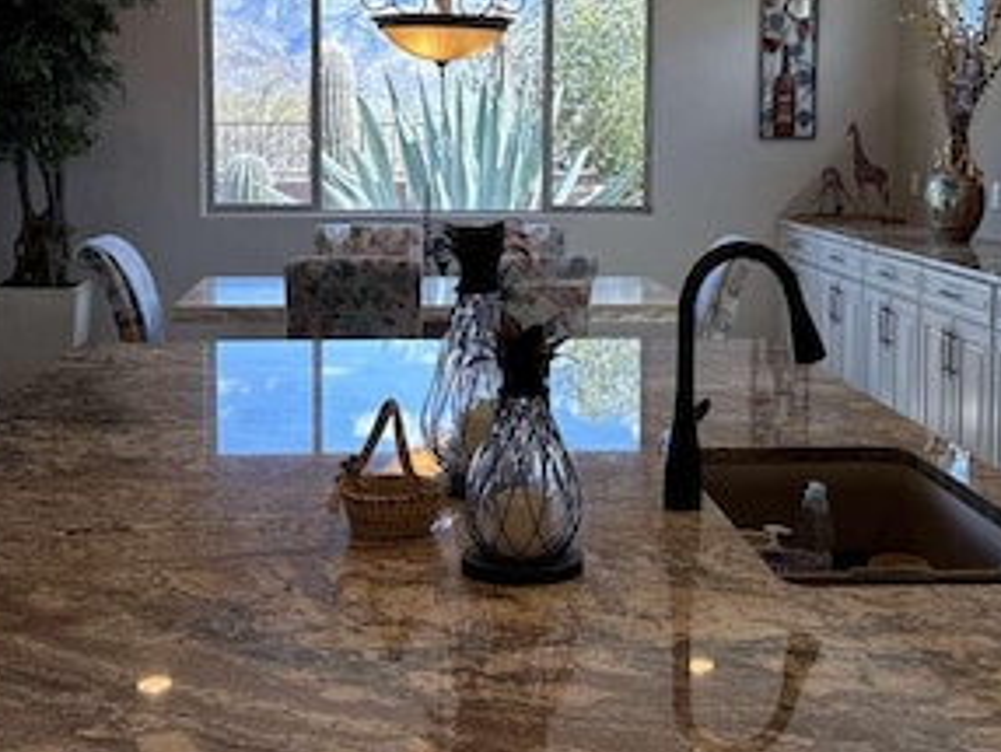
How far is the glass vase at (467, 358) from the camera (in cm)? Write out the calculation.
Edges: (486, 223), (451, 494)
Physical size: about 37.1 cm
Size in the image = sqrt((486 - 451)^2 + (494 - 223)^2) = 273 px
Focal length: about 1470 px
Depth = focal length * physical size / size in the image = 1470 * 37.1 / 273 = 199.8 cm
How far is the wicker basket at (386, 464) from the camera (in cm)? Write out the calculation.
Edges: (391, 397), (391, 544)
Physical size: about 17.3 cm
Size in the image = 544 - 397 = 147 px
Depth = focal length * physical size / size in the image = 1470 * 17.3 / 147 = 173.0 cm
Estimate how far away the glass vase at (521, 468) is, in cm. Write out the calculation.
Edges: (518, 323), (518, 585)
Physical size: about 28.4 cm
Size in the image = 585 - 323 = 262 px
Depth = focal length * physical size / size in the image = 1470 * 28.4 / 262 = 159.3 cm
